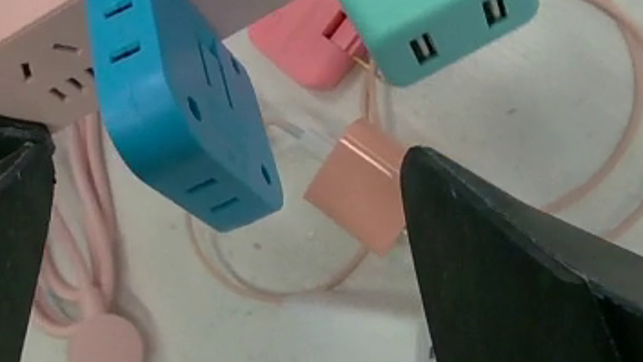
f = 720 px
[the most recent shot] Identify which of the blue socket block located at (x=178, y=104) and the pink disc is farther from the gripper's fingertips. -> pink disc
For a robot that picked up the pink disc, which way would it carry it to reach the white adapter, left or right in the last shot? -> right
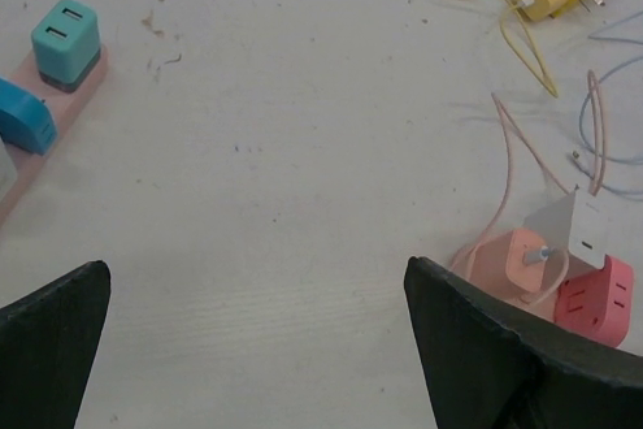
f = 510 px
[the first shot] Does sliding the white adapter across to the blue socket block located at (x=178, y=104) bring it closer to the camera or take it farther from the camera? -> closer
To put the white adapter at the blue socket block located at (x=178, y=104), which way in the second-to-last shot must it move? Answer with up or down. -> up
